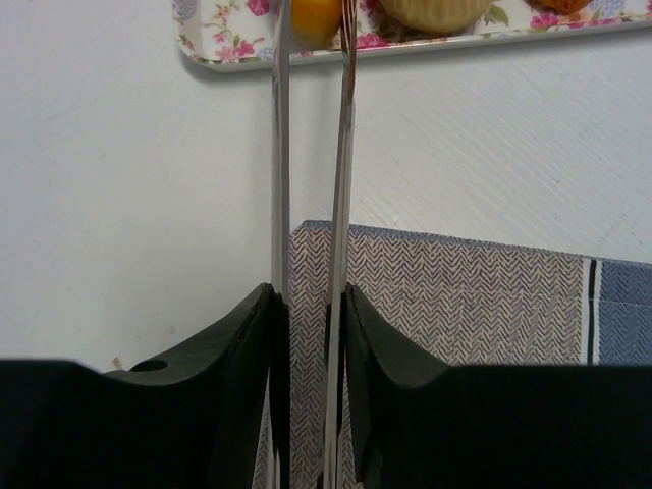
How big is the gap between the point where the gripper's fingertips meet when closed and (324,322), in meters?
0.04

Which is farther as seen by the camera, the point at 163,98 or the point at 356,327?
the point at 163,98

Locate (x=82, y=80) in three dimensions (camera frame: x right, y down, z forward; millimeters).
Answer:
(-132, -92, 214)

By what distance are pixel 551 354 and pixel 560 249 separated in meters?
0.05

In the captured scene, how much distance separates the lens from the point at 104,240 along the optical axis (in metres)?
0.20

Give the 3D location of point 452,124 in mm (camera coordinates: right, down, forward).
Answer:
(65, -65, 205)

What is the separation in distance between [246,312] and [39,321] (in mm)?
139

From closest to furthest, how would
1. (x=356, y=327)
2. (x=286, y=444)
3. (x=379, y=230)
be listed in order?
(x=356, y=327) < (x=286, y=444) < (x=379, y=230)

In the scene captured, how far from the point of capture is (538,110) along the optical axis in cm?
20.6

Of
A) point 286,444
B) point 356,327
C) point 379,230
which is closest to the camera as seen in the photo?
point 356,327

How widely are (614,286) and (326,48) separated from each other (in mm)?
185

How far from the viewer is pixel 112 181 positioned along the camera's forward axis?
20.2 centimetres

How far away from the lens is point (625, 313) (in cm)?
18.3

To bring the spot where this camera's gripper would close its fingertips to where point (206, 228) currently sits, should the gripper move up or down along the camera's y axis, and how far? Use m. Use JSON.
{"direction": "up", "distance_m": 0.027}

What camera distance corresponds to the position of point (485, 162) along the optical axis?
0.660 ft

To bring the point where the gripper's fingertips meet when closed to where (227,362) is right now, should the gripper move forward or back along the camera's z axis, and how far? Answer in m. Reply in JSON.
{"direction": "back", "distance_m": 0.070}

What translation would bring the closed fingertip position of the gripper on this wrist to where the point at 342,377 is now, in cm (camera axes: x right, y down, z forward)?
(1.4, 4.0, 2.8)

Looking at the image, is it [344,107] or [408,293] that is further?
[344,107]

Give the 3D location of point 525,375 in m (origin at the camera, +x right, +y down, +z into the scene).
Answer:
(0.017, 0.011, 0.034)

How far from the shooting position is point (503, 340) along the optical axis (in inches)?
7.12

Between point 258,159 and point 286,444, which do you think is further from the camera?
point 258,159

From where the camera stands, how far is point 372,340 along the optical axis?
92 mm

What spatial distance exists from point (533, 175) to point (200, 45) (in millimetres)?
187

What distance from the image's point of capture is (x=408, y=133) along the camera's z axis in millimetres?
205

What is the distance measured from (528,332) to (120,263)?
19.7cm

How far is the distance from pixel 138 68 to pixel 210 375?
0.21 meters

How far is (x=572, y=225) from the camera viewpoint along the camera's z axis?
19.5cm
